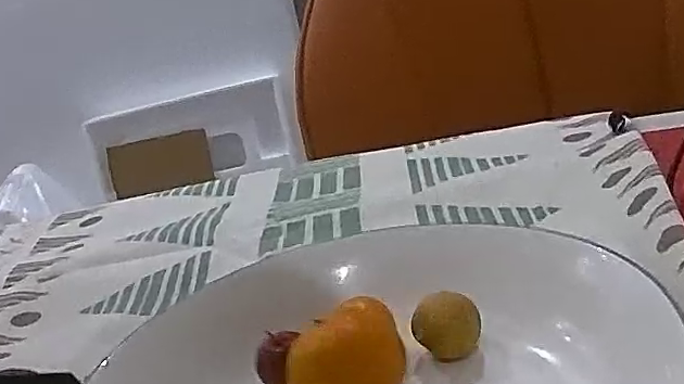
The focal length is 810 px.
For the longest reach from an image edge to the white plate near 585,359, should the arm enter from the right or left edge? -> Left
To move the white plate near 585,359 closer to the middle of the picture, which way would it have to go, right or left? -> Left
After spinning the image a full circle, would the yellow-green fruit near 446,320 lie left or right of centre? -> Right
